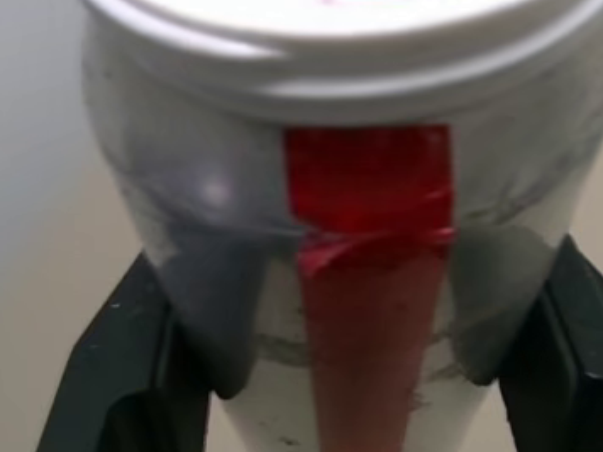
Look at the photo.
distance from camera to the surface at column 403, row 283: 6.3 cm
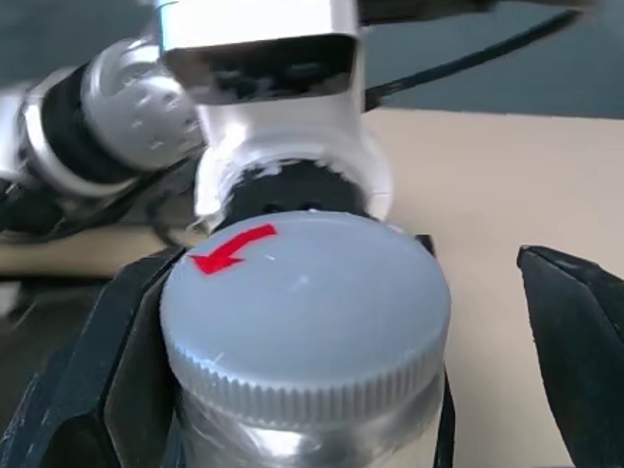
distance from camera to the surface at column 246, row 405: 8.7 cm
